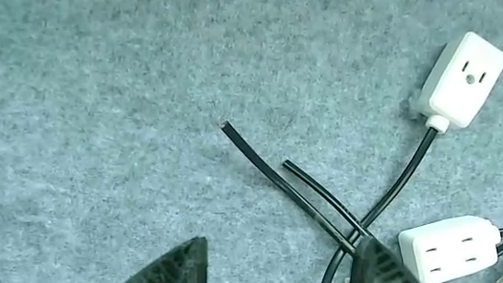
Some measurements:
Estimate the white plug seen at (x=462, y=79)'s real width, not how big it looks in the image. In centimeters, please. 3.3
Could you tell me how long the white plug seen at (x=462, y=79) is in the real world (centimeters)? 5.5
